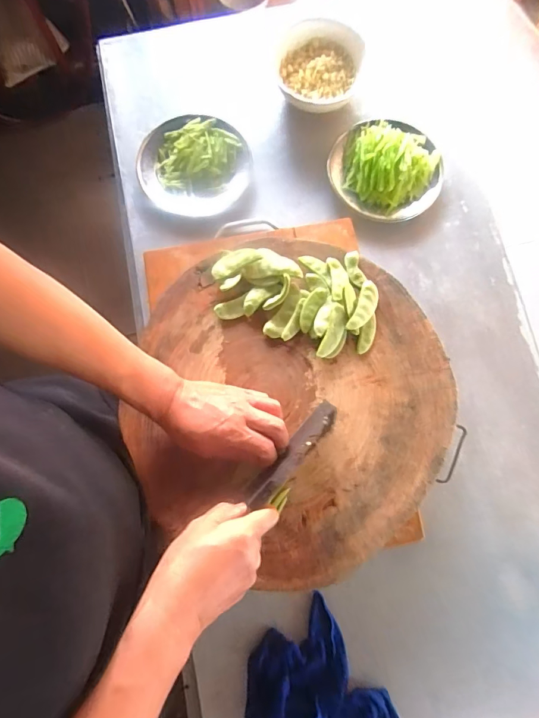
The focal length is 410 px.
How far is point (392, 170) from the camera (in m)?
0.631
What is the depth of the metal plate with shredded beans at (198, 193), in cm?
69.2
